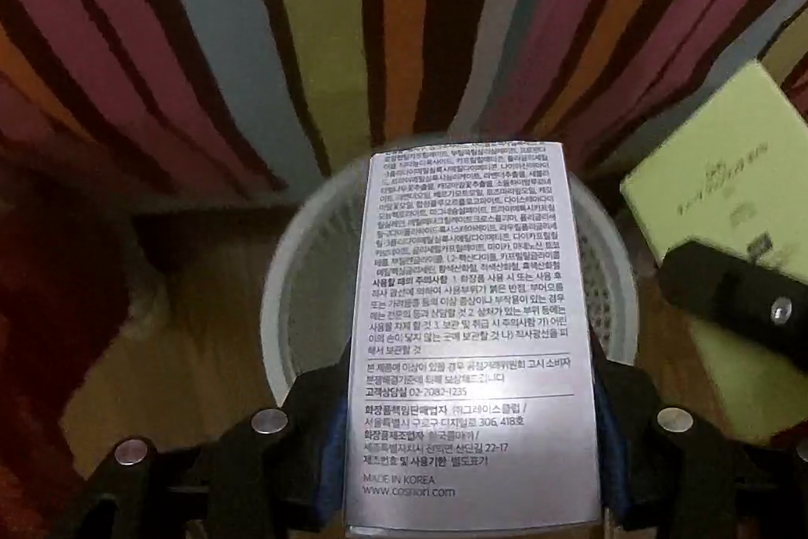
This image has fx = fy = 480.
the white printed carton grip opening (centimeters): 5
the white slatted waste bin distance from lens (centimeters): 29
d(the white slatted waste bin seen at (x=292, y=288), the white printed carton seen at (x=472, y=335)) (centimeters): 23
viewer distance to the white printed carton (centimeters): 9
